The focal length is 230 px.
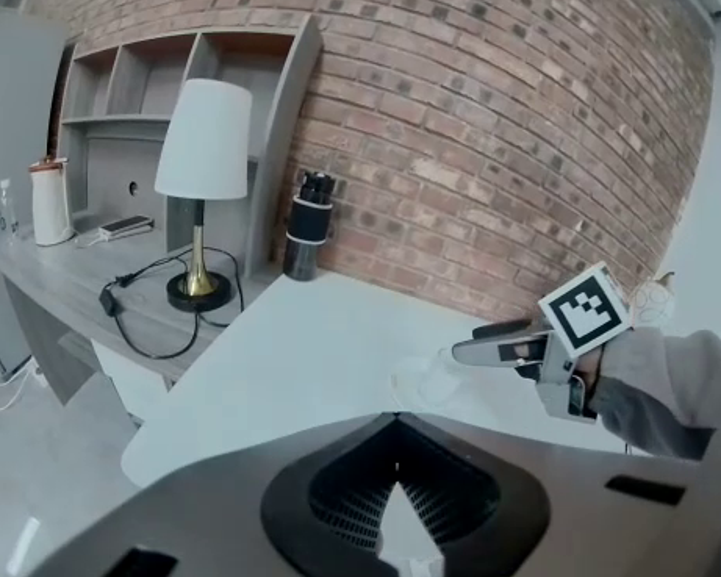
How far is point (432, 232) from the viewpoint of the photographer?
60.5cm

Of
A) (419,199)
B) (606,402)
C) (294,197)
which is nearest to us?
(606,402)

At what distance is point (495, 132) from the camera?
477mm

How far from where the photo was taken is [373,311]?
0.55 m

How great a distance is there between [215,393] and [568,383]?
0.41 meters

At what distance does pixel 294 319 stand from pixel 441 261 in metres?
0.42

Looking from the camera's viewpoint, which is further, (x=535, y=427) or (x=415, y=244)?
(x=415, y=244)

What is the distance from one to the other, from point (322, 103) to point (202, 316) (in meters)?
0.54

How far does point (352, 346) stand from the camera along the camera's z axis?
427 mm

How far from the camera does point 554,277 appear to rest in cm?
60.5

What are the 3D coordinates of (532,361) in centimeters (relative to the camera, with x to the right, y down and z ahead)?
(18.1, 7.7, 20.3)

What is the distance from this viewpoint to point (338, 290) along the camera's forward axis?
0.60 metres

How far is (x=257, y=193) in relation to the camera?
484mm

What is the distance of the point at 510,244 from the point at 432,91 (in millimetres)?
455

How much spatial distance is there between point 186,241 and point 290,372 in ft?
1.79

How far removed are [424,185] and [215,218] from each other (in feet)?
1.88

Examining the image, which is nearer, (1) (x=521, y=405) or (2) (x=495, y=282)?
(1) (x=521, y=405)

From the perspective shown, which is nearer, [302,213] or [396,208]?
[302,213]

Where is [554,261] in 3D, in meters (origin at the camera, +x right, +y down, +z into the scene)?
(0.593, -0.092, 0.586)

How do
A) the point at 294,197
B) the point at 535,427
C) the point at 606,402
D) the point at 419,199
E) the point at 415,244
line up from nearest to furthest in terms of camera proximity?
1. the point at 606,402
2. the point at 535,427
3. the point at 294,197
4. the point at 419,199
5. the point at 415,244

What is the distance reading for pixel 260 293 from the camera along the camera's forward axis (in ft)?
1.73

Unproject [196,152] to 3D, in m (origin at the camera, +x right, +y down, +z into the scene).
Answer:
(-0.244, -0.199, 0.295)

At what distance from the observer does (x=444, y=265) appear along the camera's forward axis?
63.8cm
